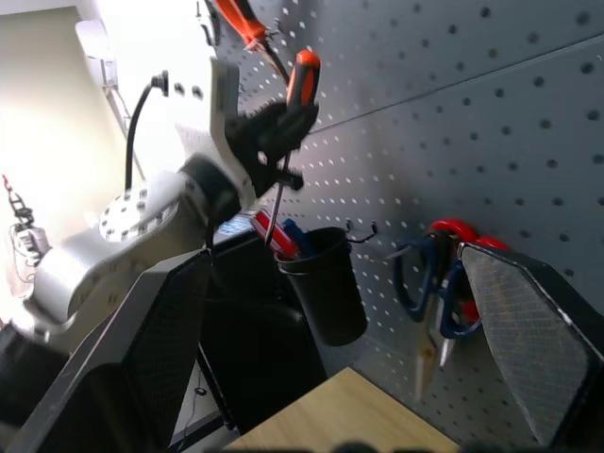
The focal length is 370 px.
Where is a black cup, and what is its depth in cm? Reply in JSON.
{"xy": [326, 284], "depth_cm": 37.7}
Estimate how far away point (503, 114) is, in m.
0.229
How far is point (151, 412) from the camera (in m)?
0.069
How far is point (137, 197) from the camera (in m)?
0.221
